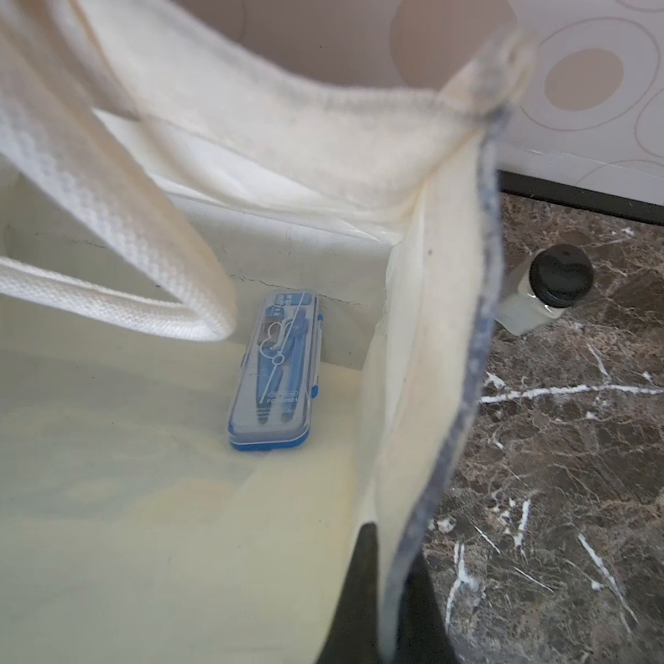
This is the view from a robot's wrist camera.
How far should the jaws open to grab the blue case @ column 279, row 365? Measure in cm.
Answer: 5
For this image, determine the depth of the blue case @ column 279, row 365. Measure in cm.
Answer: 26
